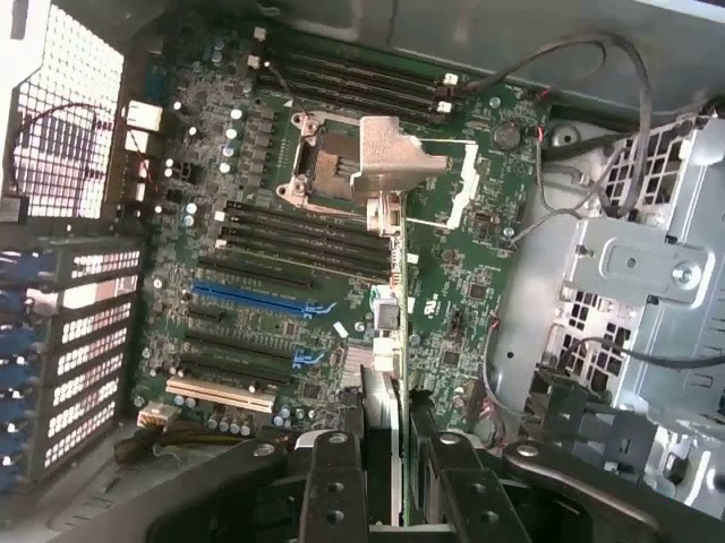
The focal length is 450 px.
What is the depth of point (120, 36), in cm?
28.6
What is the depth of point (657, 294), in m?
0.28
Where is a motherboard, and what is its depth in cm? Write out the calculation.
Position in the image: (341, 195)
Opposite edges: (151, 215), (514, 260)
Size in the image = sqrt((514 - 151)**2 + (260 - 215)**2) = 366 px
True size ~ 29.0 cm
Distance = focal length * true size / size in the image = 450 * 29.0 / 366 = 35.7 cm
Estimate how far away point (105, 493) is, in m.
0.28
